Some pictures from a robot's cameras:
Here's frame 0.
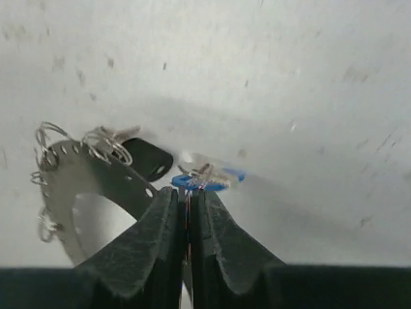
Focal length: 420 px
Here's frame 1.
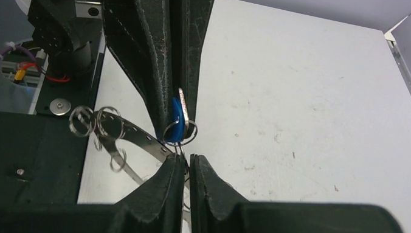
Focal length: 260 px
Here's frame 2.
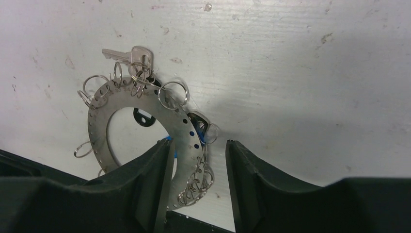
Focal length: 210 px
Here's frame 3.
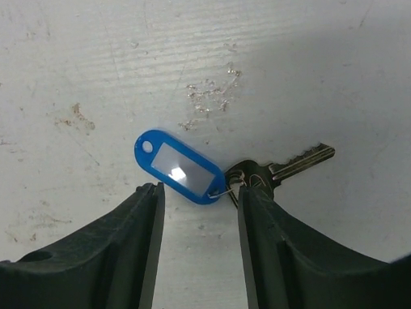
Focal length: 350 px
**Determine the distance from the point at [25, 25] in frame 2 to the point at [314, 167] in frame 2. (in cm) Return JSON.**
{"result_cm": 30.1}

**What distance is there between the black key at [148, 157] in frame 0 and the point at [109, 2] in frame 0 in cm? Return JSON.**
{"result_cm": 9.5}

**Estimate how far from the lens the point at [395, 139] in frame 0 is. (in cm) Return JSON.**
{"result_cm": 22.9}

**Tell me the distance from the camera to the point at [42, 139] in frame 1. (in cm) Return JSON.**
{"result_cm": 36.0}

